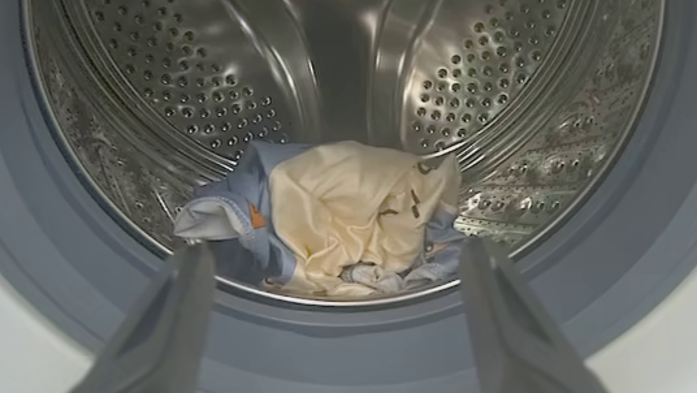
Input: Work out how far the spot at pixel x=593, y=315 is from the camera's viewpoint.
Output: 280 mm.
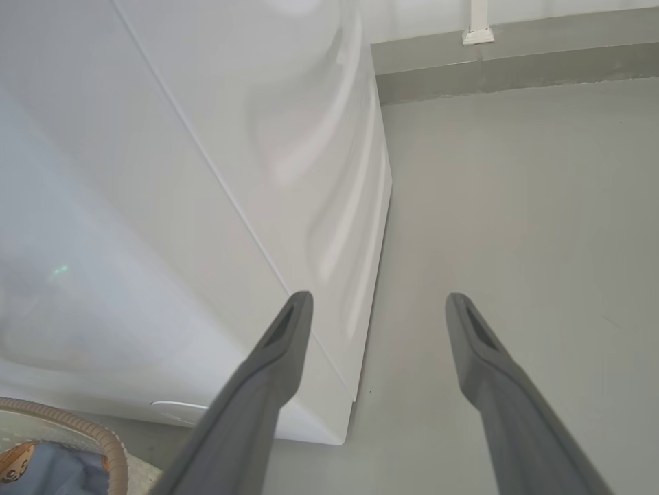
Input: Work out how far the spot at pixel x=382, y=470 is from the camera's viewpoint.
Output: 262 mm.
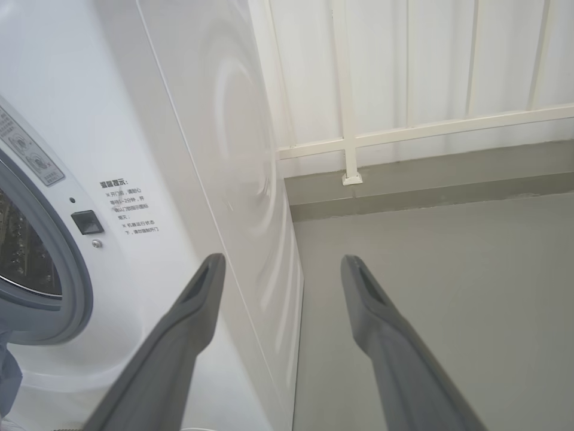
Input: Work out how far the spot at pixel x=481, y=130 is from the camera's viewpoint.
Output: 768 mm.
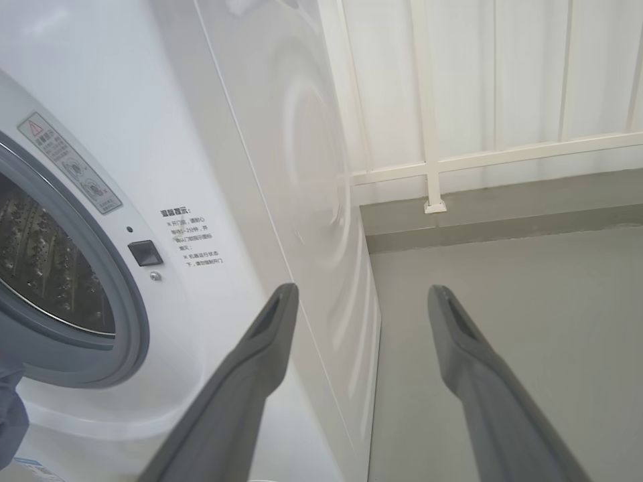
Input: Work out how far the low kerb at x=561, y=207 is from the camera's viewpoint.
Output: 665 mm.
